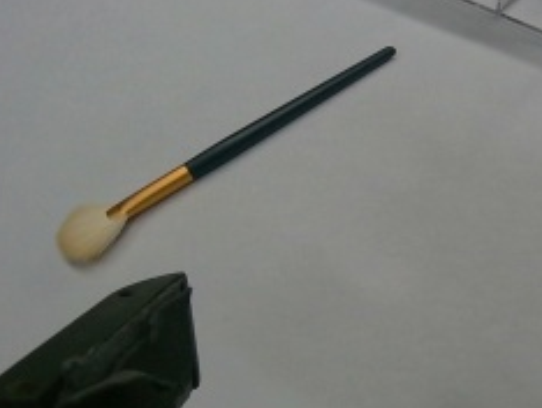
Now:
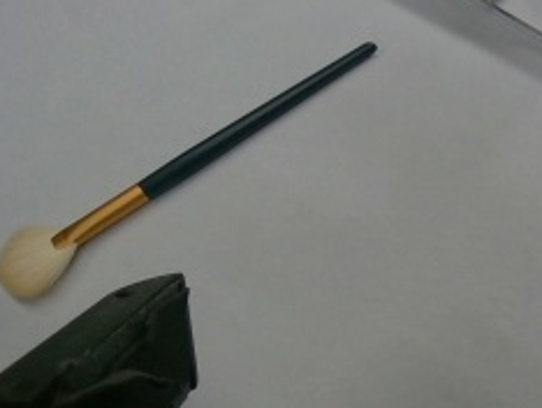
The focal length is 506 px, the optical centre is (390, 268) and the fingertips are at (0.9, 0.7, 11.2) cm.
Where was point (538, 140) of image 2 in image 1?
out of view
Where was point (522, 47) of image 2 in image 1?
[527, 44]
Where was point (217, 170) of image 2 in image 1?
[254, 154]
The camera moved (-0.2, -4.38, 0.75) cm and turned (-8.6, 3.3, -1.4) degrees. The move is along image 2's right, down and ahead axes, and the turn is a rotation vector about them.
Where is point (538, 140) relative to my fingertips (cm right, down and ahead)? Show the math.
Match in image 1: out of view, so can't triangulate
Depth ≈ 19.7 cm
Right of the camera = (x - centre x) · depth / focal length = (538 - 390) · 19.7 / 506 = 5.8 cm
Down from the camera = (y - centre y) · depth / focal length = (140 - 268) · 19.7 / 506 = -5.0 cm
From the fingertips = (right, down, depth) - fingertips = (5.8, -5.0, 19.7) - (0.9, 0.7, 11.2) = (4.9, -5.7, 8.5) cm
Would closing now pinch that exact spot? no
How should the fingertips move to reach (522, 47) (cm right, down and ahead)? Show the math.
Match in image 1: (527, 44)
Lens distortion: small
With the camera's turn undone = (527, 44) rotated by (8.6, -3.3, 1.4) degrees = (513, -46)
Shift in y = -46 - 47 = -93 px
Pixels from centre = -46 - 268 = -314 px
Depth = (focal length · move down - pixels from centre · move ahead) / shift = (506 · (-4.38) - (-314) · 0.75) / (-93) = (-2216.28 - (-235.5)) / (-93) = -1980.78 / (-93) = 21.3 cm
Right of the camera = (x - centre x) · depth / focal length = (522 - 390) · 21.3 / 506 = 5.6 cm
Down from the camera = (y - centre y) · depth / focal length = (47 - 268) · 21.3 / 506 = -9.3 cm
From the fingertips = (right, down, depth) - fingertips = (5.6, -9.3, 21.3) - (0.9, 0.7, 11.2) = (4.7, -10.0, 10.1) cm
Would closing now pinch that exact spot? no
